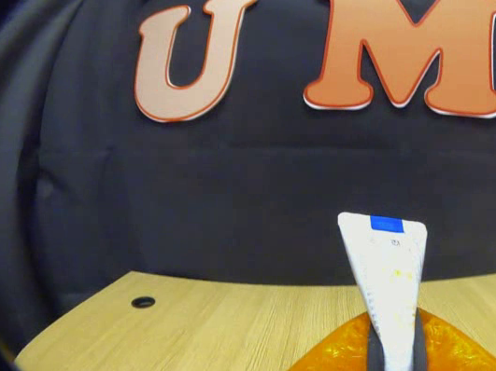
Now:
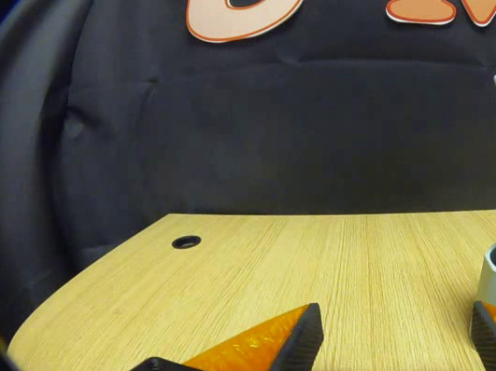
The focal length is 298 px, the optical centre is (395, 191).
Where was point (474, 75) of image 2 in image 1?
[393, 160]
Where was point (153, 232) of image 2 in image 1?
[117, 289]
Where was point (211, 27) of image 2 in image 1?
[154, 105]
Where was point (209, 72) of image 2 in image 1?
[155, 149]
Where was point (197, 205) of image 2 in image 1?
[155, 267]
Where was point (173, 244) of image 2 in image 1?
[132, 303]
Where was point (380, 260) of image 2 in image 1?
[298, 334]
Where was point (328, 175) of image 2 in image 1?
[260, 251]
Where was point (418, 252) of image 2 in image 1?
[333, 327]
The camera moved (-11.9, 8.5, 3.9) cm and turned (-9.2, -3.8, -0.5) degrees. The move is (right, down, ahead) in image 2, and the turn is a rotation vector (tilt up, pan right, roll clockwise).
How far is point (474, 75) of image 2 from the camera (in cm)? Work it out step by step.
Match in image 1: (393, 160)
Lens distortion: too large to triangulate
Depth ≈ 52.3 cm
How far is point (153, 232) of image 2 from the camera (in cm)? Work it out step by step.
Match in image 1: (117, 289)
Lens distortion: too large to triangulate
Depth ≈ 51.2 cm
